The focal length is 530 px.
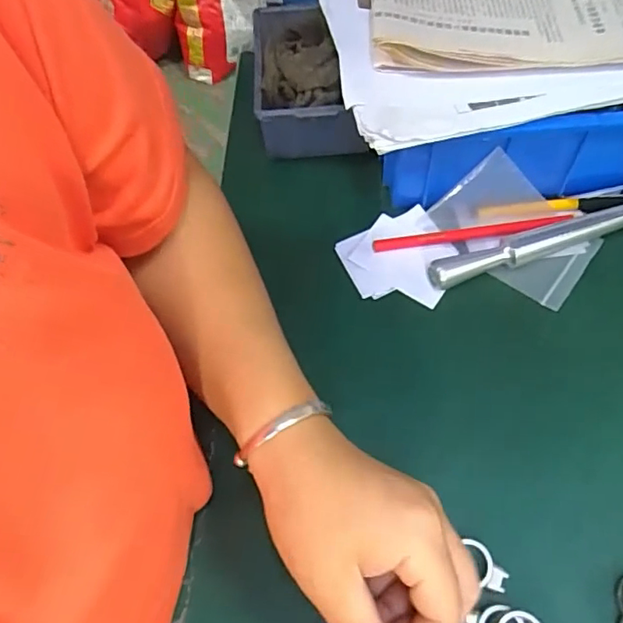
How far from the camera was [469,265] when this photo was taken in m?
0.376

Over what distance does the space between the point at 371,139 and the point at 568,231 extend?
16.6cm

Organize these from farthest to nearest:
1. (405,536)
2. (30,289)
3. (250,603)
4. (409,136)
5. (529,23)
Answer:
(529,23) > (409,136) > (250,603) > (405,536) > (30,289)

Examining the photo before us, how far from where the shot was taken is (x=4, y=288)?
158mm

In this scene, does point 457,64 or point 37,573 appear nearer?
point 37,573

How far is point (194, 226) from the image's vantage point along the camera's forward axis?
0.956 feet

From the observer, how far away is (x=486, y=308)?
376 millimetres

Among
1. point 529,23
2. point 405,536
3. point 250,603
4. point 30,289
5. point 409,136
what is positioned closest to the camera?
point 30,289

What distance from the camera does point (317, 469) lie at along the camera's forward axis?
23.4cm

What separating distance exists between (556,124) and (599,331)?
14.6 centimetres

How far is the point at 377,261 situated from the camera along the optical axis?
15.68 inches

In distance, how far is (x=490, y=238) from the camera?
1.307 feet

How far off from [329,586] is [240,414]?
0.085 m

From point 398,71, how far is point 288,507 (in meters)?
0.304

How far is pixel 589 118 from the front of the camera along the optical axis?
0.345 m

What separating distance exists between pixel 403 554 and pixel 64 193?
7.47 inches

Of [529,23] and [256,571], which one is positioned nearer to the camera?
[256,571]

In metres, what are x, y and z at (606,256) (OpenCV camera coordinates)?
(0.225, -0.042, 0.389)

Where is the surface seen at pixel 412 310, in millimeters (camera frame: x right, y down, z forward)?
(74, -1, 379)

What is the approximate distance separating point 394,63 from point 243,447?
284 mm

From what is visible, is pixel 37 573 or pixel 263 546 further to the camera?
pixel 263 546

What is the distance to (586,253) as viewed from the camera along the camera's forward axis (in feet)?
1.292

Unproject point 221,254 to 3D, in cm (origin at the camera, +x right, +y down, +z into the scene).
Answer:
(-4.9, -3.2, 29.7)
